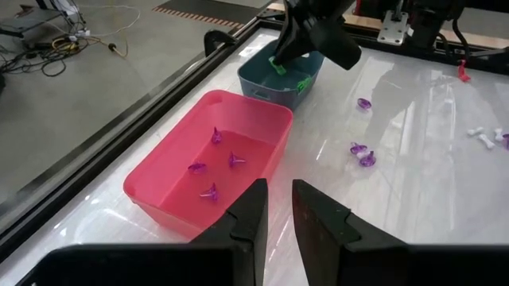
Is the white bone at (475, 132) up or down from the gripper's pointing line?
Down
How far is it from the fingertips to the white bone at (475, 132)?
Approx. 422 mm
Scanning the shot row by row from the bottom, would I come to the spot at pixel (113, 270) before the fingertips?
Yes
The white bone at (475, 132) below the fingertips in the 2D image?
No
